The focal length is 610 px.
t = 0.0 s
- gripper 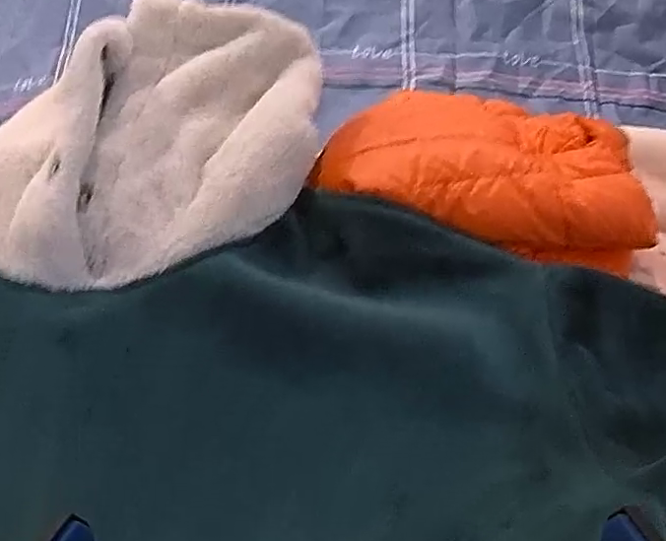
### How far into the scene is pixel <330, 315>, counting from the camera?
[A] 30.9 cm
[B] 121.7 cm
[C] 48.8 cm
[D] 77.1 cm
[A] 30.9 cm

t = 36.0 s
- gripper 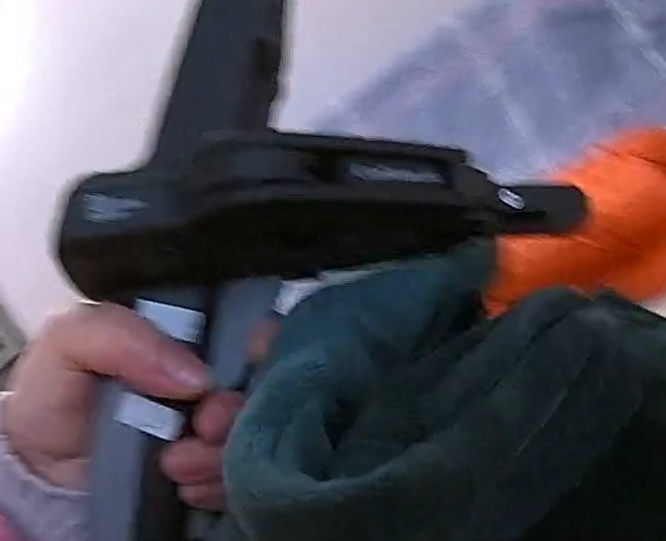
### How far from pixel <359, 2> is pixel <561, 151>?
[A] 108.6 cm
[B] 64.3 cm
[B] 64.3 cm

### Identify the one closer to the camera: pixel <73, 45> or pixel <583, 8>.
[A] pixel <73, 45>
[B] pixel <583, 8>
[B] pixel <583, 8>

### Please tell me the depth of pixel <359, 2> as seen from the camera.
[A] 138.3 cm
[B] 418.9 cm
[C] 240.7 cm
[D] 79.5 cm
[A] 138.3 cm

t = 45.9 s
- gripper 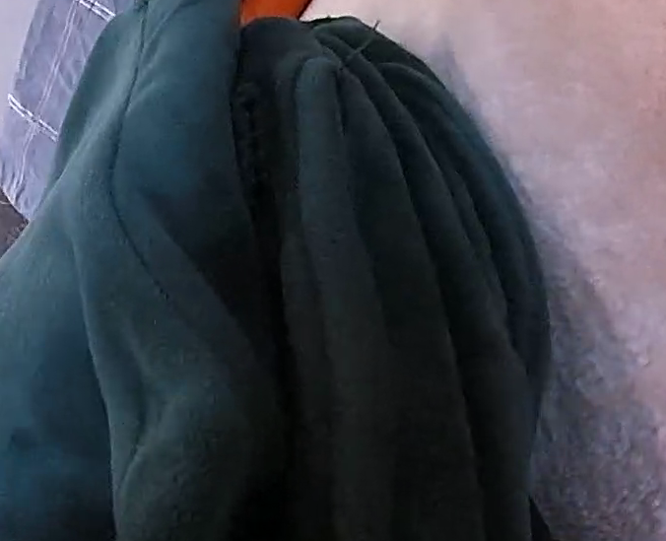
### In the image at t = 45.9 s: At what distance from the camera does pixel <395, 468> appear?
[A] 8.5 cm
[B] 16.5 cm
[A] 8.5 cm

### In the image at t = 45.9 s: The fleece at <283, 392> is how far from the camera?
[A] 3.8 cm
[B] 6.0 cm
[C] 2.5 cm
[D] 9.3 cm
[D] 9.3 cm

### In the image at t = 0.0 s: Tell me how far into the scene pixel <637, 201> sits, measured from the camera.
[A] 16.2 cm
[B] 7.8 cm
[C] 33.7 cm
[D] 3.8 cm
[C] 33.7 cm

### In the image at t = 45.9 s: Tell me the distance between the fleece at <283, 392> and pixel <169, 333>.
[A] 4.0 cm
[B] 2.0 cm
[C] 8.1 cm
[B] 2.0 cm

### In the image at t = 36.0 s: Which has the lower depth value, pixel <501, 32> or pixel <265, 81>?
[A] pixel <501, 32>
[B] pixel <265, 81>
[B] pixel <265, 81>

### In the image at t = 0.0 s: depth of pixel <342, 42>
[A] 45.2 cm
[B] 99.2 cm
[B] 99.2 cm

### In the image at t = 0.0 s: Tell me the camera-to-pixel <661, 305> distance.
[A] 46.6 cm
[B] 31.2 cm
[B] 31.2 cm

